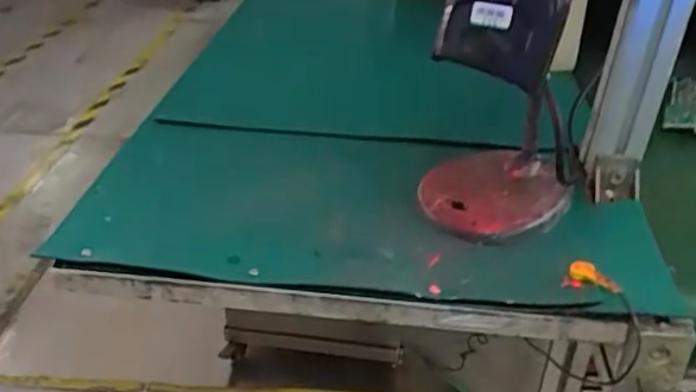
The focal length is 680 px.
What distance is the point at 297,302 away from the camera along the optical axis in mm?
469

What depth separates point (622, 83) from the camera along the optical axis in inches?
21.68

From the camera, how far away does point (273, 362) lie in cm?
140.9

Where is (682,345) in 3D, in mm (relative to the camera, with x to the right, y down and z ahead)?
(220, 98, 445)

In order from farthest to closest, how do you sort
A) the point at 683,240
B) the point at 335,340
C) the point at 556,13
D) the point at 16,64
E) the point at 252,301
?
the point at 16,64, the point at 335,340, the point at 683,240, the point at 252,301, the point at 556,13

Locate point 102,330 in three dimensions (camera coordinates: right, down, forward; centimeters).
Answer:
(-59.4, 32.7, 163.7)

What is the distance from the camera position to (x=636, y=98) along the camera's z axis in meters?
0.55

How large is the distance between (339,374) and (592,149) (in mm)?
936

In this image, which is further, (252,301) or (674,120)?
(674,120)

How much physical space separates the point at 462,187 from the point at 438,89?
0.20 m

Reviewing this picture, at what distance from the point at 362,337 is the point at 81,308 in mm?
732

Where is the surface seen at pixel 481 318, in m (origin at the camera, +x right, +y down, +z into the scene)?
(0.091, 0.083, 0.458)

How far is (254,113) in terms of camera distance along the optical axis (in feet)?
3.09

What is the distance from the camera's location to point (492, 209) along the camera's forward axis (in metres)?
0.53

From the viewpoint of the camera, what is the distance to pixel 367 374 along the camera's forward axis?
1357mm

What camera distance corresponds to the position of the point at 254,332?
1368 mm

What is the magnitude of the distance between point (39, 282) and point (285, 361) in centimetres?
65.7

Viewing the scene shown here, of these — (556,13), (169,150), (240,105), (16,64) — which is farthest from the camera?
(16,64)

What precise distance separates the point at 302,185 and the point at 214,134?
0.10 metres

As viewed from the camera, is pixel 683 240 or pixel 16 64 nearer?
pixel 683 240

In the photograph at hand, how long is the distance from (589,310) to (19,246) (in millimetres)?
1645

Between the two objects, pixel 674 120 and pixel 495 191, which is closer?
pixel 495 191

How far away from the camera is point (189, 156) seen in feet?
2.06
